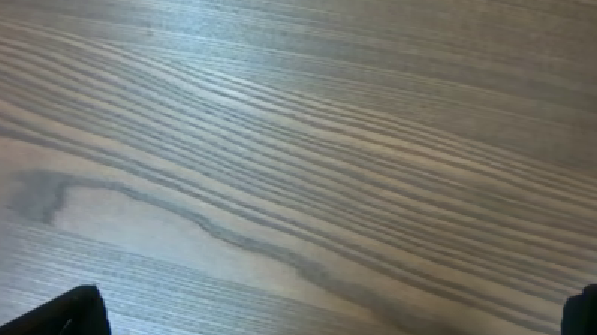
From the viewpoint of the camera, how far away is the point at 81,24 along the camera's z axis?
400mm

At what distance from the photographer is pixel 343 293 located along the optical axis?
36.4cm

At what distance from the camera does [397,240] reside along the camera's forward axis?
357 millimetres

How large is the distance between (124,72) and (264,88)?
0.371 feet

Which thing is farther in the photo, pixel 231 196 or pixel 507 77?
pixel 231 196

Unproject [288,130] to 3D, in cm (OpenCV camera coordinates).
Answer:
(-0.7, -2.8, 37.1)

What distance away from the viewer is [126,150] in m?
0.39

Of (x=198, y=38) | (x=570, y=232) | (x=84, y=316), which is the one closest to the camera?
(x=84, y=316)

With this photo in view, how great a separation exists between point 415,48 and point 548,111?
0.11 m

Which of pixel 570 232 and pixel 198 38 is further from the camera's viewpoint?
pixel 198 38

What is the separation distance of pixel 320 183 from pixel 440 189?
3.50 inches

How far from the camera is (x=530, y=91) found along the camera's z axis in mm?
340

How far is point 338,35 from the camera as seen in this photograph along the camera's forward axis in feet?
1.19

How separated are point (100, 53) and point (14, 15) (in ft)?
0.27

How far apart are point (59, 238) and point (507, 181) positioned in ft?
1.14

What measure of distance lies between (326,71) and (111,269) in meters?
0.23

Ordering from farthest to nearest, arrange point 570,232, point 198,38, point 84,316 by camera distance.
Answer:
1. point 198,38
2. point 570,232
3. point 84,316

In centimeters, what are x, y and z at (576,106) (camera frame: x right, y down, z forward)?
(20.3, -4.4, 33.4)

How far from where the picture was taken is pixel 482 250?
346 mm

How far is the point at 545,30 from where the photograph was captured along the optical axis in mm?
338

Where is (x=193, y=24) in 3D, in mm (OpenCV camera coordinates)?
(-81, -112, 384)

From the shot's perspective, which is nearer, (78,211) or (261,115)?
(261,115)

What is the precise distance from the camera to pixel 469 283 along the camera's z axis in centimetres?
34.8
